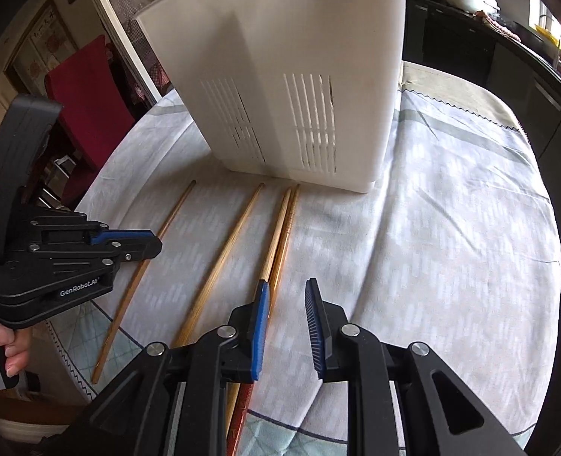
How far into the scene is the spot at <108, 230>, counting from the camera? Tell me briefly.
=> It's 5.7 inches away.
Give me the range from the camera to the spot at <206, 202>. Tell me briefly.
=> Close to 7.6 inches.
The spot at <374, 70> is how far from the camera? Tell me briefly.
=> The camera is 3.0 inches from the spot at <374, 70>.
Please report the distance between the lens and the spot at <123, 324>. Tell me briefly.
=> 6.1 inches.
